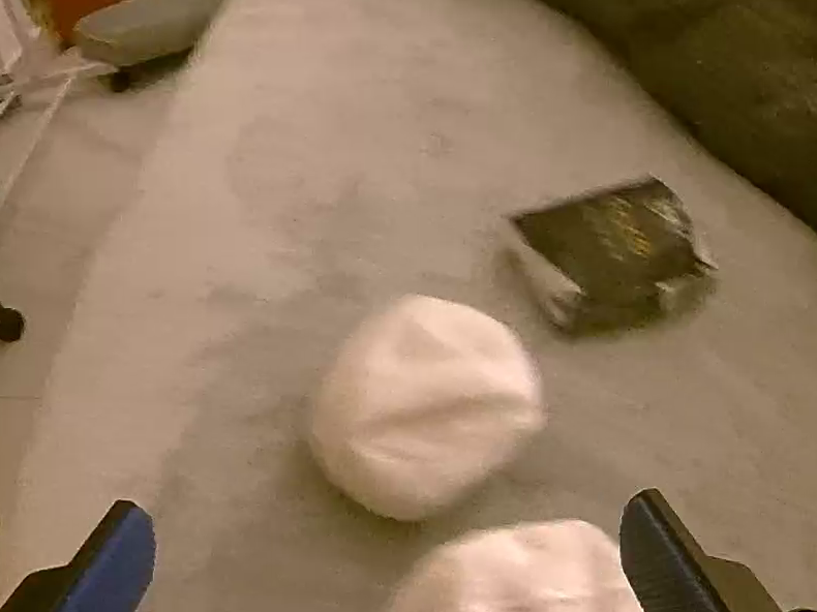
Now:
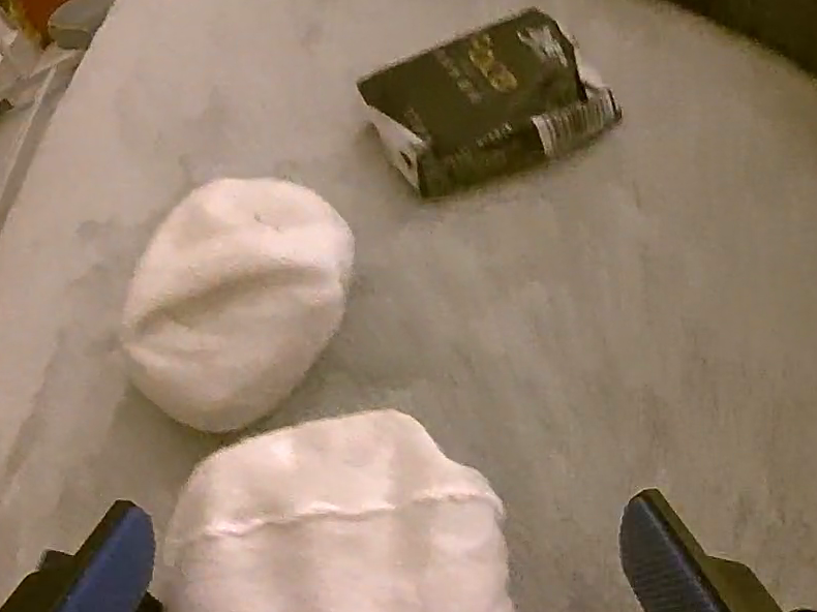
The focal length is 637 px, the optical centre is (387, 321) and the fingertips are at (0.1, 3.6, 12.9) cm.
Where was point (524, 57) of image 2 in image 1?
[653, 225]
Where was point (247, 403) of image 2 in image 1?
[441, 501]
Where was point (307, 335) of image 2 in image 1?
[503, 451]
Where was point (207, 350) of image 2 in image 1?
[427, 456]
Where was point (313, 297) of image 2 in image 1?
[521, 422]
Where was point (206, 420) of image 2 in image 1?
[399, 510]
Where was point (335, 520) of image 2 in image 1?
[560, 604]
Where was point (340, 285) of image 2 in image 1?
[539, 414]
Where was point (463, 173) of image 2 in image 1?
[600, 320]
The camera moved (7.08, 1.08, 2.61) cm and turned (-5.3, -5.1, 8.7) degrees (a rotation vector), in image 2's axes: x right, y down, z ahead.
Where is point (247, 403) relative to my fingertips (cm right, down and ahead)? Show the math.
In image 1: (441, 501)
Lens distortion: small
With the camera's turn undone = (441, 501) rotated by (5.3, 5.1, -8.7) degrees = (519, 427)
Parallax in x = 519 - 247 = 272 px
Pixels from centre = 519 - 387 = 132 px
Depth = (focal length × move right - pixels from centre × move ahead) / parallax = (637 × 7.08 - 132 × 2.61) / 272 = (4509.96 - 344.52) / 272 = 4165.44 / 272 = 15.3 cm
Right of the camera = (x - centre x) × depth / focal length = (247 - 387) × 15.3 / 637 = -3.4 cm
Down from the camera = (y - centre y) × depth / focal length = (403 - 321) × 15.3 / 637 = 2.0 cm
From the fingertips = (right, down, depth) - fingertips = (-3.4, 2.0, 15.3) - (0.1, 3.6, 12.9) = (-3.5, -1.6, 2.4) cm
If I closed now, would that point be between the fingertips? no
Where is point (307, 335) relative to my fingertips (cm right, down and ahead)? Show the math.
In image 1: (503, 451)
Lens distortion: small
With the camera's turn undone = (503, 451) rotated by (5.3, 5.1, -8.7) degrees = (575, 370)
Parallax in x = 575 - 307 = 268 px
Pixels from centre = 575 - 387 = 188 px
Depth = (focal length × move right - pixels from centre × move ahead) / parallax = (637 × 7.08 - 188 × 2.61) / 268 = (4509.96 - 490.68) / 268 = 4019.28 / 268 = 15.0 cm
Right of the camera = (x - centre x) × depth / focal length = (307 - 387) × 15.0 / 637 = -1.9 cm
Down from the camera = (y - centre y) × depth / focal length = (335 - 321) × 15.0 / 637 = 0.3 cm
From the fingertips = (right, down, depth) - fingertips = (-1.9, 0.3, 15.0) - (0.1, 3.6, 12.9) = (-2.0, -3.3, 2.1) cm
If I closed now, would that point be between the fingertips? no
